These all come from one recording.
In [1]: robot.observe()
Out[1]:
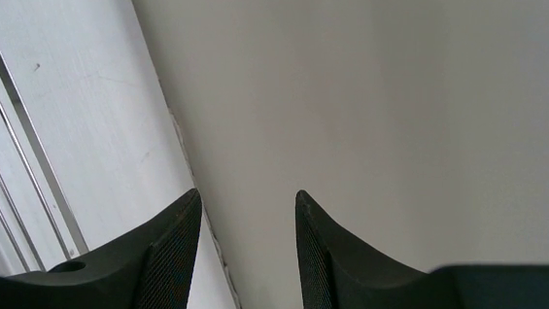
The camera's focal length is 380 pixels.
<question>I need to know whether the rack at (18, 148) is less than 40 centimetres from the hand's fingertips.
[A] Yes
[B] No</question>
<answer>A</answer>
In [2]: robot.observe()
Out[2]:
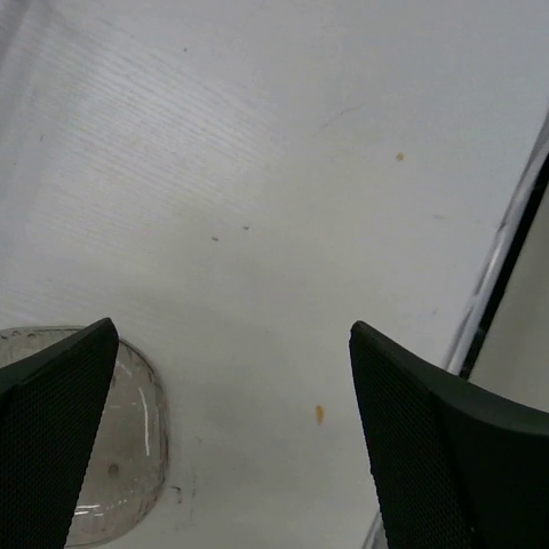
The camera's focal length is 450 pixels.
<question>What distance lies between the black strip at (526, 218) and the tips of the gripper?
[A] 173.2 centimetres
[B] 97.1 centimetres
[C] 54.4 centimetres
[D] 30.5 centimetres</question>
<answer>D</answer>
